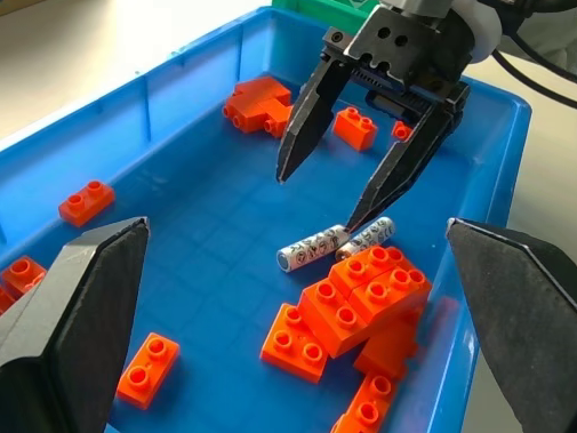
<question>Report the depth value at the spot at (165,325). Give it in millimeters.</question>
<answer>215 millimeters</answer>
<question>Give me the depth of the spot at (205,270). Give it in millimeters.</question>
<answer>242 millimeters</answer>
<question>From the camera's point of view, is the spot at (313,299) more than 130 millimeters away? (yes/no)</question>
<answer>yes</answer>
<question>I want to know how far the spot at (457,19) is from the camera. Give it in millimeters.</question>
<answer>217 millimeters</answer>
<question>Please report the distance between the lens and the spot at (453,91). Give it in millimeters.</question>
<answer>213 millimeters</answer>
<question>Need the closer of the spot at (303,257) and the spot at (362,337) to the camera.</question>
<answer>the spot at (362,337)</answer>
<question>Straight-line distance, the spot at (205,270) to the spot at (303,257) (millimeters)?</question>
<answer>53 millimeters</answer>
